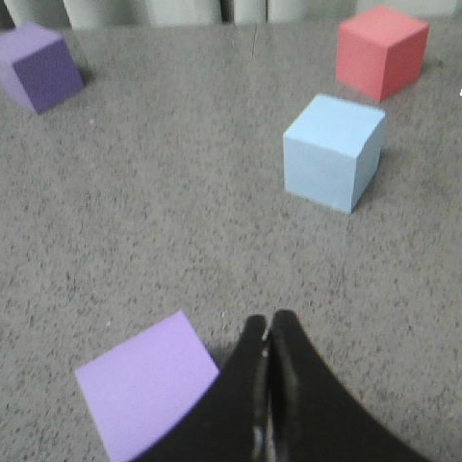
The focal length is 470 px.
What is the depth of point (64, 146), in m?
0.454
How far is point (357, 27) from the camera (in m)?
0.457
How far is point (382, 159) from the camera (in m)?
0.420
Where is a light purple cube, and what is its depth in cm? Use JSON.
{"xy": [147, 379], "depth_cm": 23.7}
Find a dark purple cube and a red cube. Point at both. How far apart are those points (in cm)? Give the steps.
Dark purple cube: at (34, 66), depth ~ 46.5 cm
Red cube: at (383, 51), depth ~ 43.6 cm
Offset across the image ~ 33.3 cm
Depth offset = 46.5 - 43.6 = 2.9 cm
Distance = sqrt(offset across the image**2 + depth offset**2) = sqrt(33.3**2 + 2.9**2) = 33.4 cm
